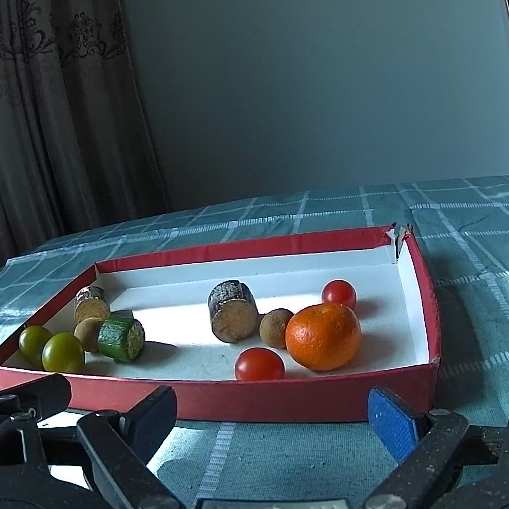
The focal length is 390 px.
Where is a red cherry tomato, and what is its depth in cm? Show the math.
Pixel: (255, 364)
Edges: (235, 364), (283, 364)
Apparent size = 283 - 235 = 48 px
Real size ≈ 2.7 cm
Depth = focal length * real size / apparent size = 390 * 2.7 / 48 = 21.9 cm
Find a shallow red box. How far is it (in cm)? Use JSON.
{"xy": [163, 287], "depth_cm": 37.7}
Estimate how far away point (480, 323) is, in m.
0.234
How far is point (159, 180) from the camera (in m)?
1.358
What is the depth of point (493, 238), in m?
0.351
